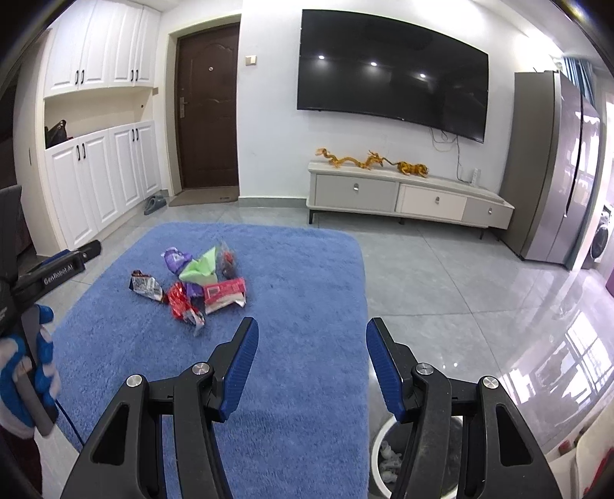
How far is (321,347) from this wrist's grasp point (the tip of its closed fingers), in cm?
19.1

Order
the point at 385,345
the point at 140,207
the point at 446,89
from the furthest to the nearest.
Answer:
the point at 140,207
the point at 446,89
the point at 385,345

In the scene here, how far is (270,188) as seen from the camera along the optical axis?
185.7 centimetres

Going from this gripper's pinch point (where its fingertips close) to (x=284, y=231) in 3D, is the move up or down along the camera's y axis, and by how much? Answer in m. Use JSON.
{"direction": "up", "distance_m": 0.108}

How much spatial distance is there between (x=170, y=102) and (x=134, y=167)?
2.730ft

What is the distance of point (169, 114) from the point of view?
186.6 cm

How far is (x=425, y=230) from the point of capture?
173.4cm

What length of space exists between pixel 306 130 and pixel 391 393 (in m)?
1.818

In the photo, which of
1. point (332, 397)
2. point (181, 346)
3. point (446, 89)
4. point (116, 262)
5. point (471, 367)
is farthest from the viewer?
point (446, 89)

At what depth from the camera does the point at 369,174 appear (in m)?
1.482

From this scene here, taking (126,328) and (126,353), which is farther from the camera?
(126,328)

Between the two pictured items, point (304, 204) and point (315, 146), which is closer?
point (315, 146)

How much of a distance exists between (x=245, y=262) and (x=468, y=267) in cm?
145.1

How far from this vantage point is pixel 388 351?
8.5 cm

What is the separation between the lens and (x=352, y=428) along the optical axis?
207mm

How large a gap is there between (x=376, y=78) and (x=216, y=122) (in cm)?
169.0

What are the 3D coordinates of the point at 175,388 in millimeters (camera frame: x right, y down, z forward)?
(-45, 42, 60)

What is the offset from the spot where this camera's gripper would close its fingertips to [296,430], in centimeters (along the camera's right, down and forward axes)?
(-1.7, 14.3, 7.5)

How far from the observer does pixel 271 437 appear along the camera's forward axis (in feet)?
0.643

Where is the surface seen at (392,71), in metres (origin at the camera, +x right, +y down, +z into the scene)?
(0.572, -1.357, 1.218)

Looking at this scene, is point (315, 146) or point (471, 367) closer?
point (471, 367)

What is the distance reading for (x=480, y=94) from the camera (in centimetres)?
118.0

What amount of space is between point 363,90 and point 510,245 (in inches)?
70.22

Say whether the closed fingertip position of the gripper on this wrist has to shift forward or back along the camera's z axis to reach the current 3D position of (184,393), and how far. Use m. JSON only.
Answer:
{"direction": "back", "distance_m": 0.070}

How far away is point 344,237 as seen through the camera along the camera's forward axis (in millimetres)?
550

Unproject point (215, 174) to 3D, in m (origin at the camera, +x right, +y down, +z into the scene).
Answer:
(-1.089, -0.982, 2.375)

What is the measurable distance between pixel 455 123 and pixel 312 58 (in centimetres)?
118.6
